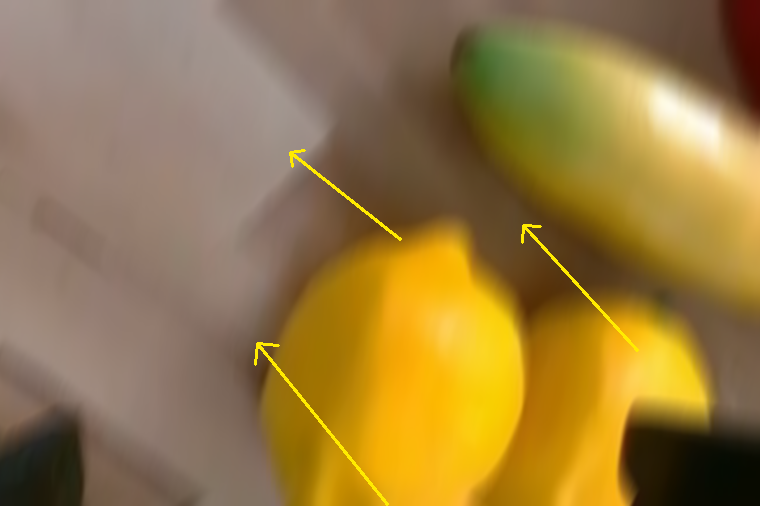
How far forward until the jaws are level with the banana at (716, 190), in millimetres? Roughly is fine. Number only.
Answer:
51
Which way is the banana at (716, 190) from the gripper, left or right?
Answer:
right
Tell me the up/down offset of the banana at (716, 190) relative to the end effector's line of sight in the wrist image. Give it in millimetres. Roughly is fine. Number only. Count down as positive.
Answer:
-27
